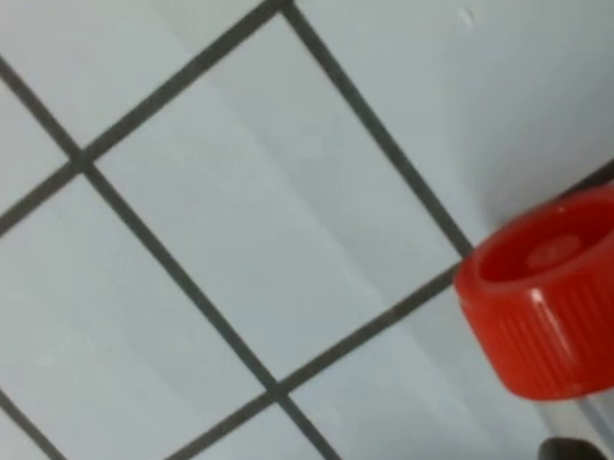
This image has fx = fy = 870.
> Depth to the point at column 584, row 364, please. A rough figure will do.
about 105mm
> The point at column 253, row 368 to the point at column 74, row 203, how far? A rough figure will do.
about 39mm
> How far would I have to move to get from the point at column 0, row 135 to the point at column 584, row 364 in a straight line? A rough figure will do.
about 94mm
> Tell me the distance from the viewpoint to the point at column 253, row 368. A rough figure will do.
about 146mm
